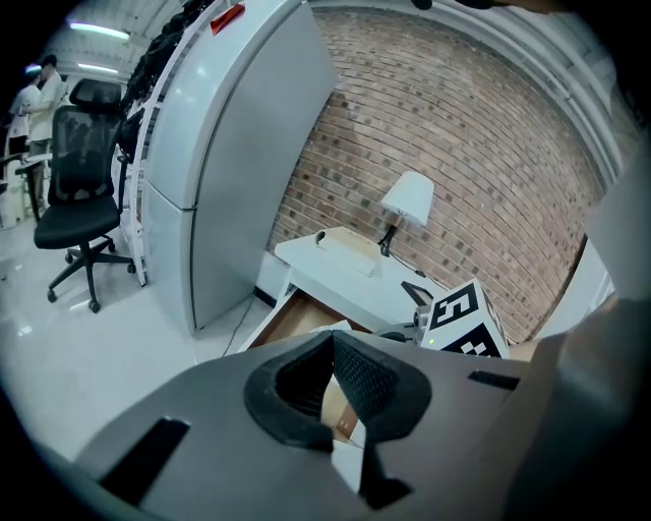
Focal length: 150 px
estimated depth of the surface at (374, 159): 68.7 centimeters.
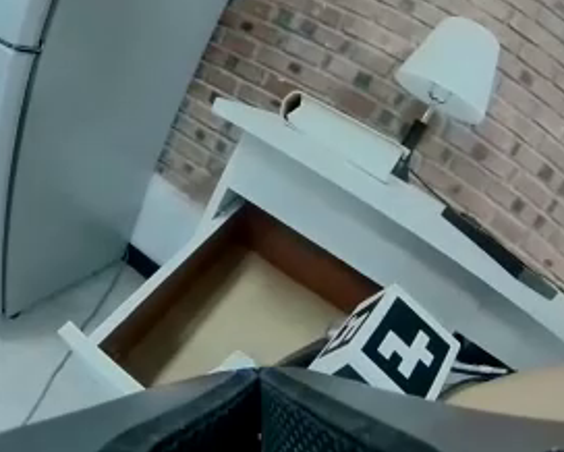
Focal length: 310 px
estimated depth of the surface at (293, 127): 37.7 centimeters.
